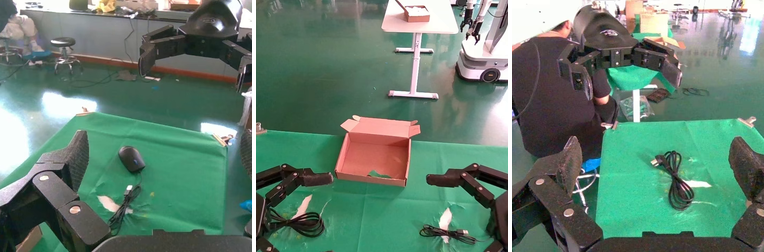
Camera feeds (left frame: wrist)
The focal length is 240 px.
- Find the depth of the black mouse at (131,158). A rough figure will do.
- 698 millimetres
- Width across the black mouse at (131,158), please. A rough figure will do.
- 61 millimetres
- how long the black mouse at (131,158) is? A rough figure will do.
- 92 millimetres
